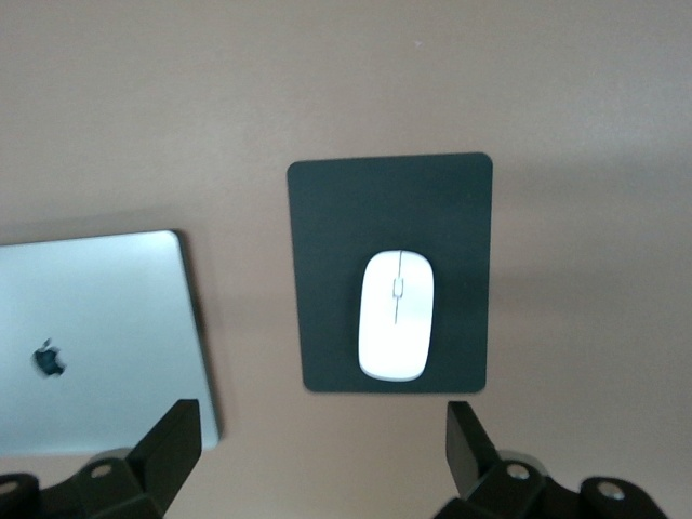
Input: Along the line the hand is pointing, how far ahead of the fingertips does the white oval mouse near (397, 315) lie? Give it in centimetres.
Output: 17 centimetres.
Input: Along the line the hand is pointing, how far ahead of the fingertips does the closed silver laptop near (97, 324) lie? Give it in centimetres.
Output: 21 centimetres.
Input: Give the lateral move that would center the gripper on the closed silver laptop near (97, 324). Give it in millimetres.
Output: Left 220 millimetres.
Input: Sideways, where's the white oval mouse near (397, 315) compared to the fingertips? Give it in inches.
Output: Right 2 inches.
